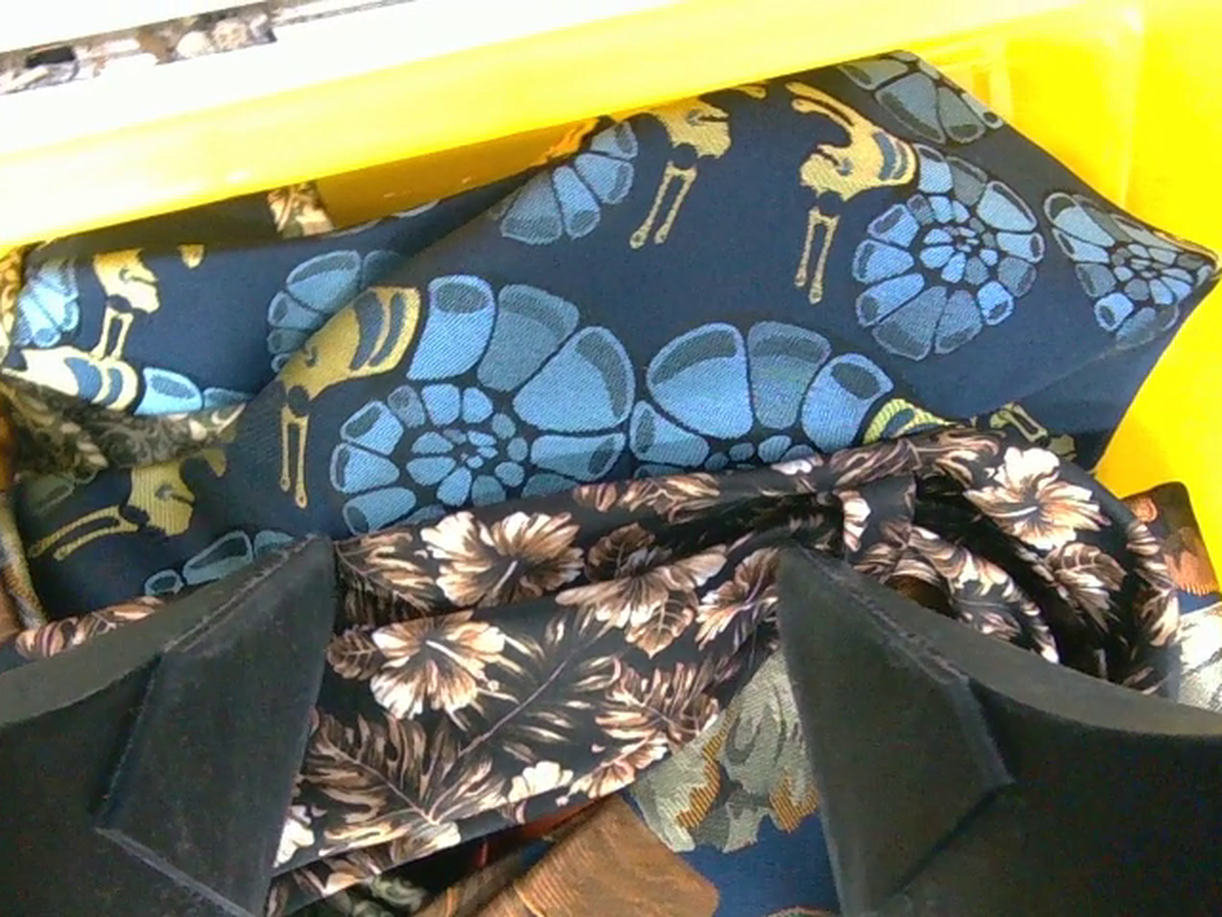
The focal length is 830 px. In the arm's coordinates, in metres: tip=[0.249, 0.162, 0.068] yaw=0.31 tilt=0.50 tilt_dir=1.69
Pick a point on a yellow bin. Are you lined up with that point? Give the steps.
Yellow bin: pixel (1200, 100)
Going straight down, the gripper lands at: (553, 562)
Offset right in the image ~ 0.117 m
Offset up in the image ~ 0.078 m
Image right, in the arm's axes = (cos(yaw), sin(yaw)) = (cos(0.31), sin(0.31)) = (0.952, 0.305)
Image up, in the arm's axes = (-sin(yaw), cos(yaw)) = (-0.305, 0.952)
Move = offset right * image right + offset up * image up = 0.117 * (0.952, 0.305) + 0.078 * (-0.305, 0.952) = (0.088, 0.110) m
Goal = tip + move = (0.249, 0.162) + (0.088, 0.110) = (0.337, 0.272) m
Distance to move = sqrt(0.088**2 + 0.110**2) = 0.141 m
Lined up (within 0.02 m)? 0.141 >= 0.02, so no
